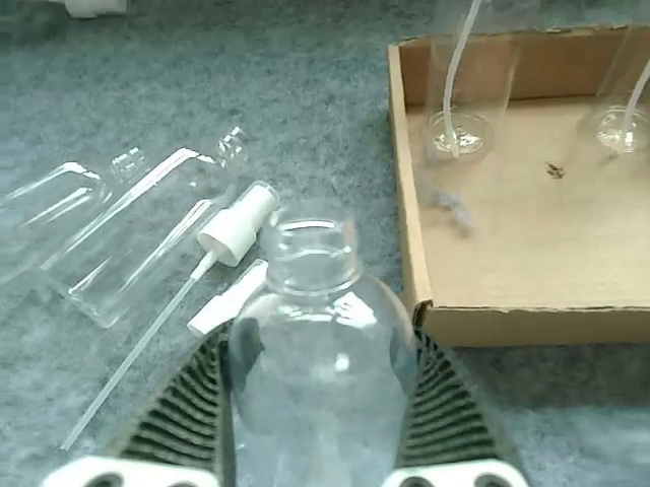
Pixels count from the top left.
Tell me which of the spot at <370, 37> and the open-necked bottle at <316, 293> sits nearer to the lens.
the open-necked bottle at <316, 293>

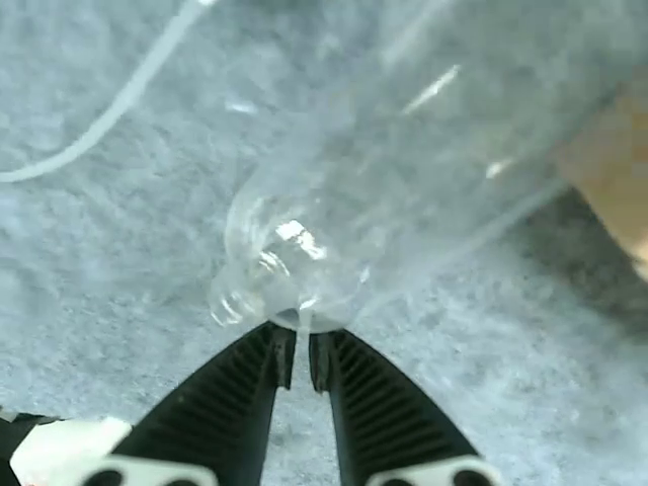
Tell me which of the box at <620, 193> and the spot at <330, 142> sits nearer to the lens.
the box at <620, 193>

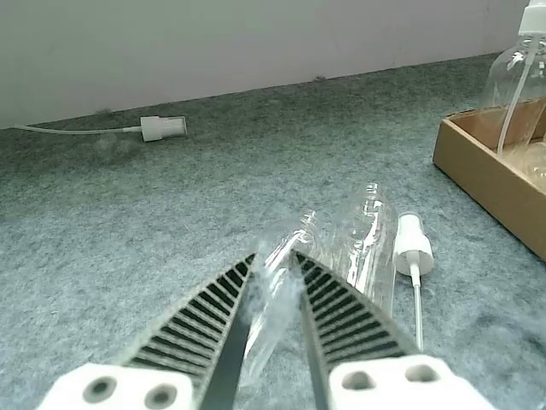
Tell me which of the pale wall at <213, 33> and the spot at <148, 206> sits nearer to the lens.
the spot at <148, 206>

